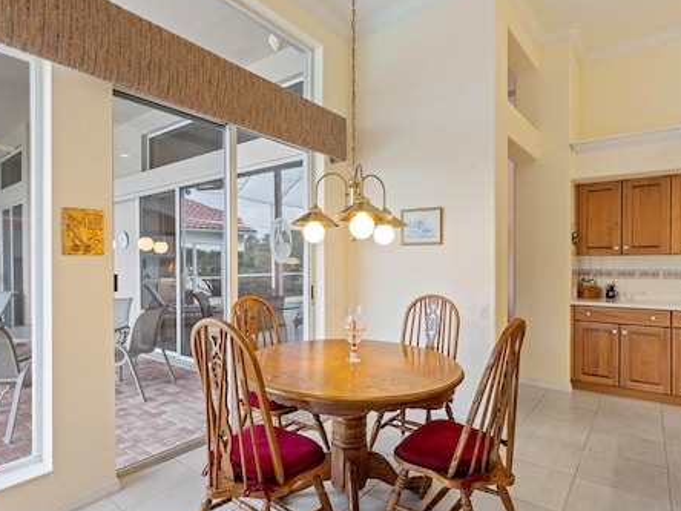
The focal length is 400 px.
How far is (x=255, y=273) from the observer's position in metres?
3.69

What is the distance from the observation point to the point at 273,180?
3944mm

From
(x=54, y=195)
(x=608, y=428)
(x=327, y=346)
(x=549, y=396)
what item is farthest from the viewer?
(x=549, y=396)

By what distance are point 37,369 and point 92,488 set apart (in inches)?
29.7

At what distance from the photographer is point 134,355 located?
3607 mm

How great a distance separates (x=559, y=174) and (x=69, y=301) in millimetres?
4490

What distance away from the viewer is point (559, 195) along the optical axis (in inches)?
168

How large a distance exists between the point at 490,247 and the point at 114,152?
112 inches

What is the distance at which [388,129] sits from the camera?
4.02 meters

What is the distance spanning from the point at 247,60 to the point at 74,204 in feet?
6.71

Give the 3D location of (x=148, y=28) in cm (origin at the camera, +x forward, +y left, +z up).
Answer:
(239, 111, 131)

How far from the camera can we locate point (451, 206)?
11.8 ft

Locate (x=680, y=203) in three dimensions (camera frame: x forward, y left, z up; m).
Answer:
(4.03, -3.44, 0.52)

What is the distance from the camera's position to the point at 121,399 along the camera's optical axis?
3500mm

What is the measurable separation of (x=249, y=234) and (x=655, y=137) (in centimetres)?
407

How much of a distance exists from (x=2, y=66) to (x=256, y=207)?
6.35 feet

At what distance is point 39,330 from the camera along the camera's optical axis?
2195 mm

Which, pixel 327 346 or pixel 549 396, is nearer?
pixel 327 346

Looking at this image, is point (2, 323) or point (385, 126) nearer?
point (2, 323)

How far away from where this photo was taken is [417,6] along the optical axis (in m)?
3.78

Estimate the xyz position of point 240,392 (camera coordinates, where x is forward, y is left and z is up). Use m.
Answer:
(1.70, 0.42, -0.58)

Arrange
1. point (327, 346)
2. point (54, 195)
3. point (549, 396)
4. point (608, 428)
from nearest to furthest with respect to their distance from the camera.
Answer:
point (54, 195) < point (327, 346) < point (608, 428) < point (549, 396)
